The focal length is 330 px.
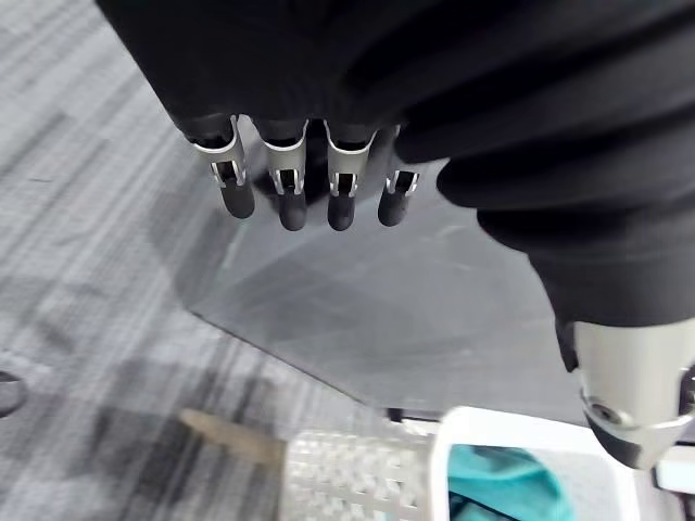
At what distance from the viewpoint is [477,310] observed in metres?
0.37

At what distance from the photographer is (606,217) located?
0.07 m

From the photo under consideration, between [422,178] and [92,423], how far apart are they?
57.5 centimetres

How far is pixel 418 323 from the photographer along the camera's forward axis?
1.386 ft

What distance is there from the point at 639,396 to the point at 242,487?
2.113 feet

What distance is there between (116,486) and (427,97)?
65.3 cm

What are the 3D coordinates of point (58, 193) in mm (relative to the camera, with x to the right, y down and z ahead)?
(-476, -122, 520)

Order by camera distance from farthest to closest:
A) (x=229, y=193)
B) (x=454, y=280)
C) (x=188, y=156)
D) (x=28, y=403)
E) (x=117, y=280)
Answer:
1. (x=188, y=156)
2. (x=117, y=280)
3. (x=28, y=403)
4. (x=454, y=280)
5. (x=229, y=193)

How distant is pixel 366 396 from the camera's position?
0.77 metres

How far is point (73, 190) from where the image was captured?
53.4 centimetres

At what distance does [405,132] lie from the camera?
71 millimetres

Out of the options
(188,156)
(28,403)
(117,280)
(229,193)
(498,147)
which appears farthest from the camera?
(188,156)

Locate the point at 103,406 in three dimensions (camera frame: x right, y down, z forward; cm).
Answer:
(-37.9, 20.5, 49.0)

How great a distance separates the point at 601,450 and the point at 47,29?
3.244 ft

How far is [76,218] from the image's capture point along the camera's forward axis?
528 millimetres

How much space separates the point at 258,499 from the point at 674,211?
2.357ft

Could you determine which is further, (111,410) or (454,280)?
(111,410)

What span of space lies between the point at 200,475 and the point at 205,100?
64.5 cm

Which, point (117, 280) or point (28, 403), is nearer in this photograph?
point (28, 403)

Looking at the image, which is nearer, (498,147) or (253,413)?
(498,147)

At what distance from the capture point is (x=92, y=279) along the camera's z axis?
0.52 m

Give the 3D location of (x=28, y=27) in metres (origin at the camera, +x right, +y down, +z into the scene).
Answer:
(-0.563, -0.417, 0.543)

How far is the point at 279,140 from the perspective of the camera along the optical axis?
0.12 m
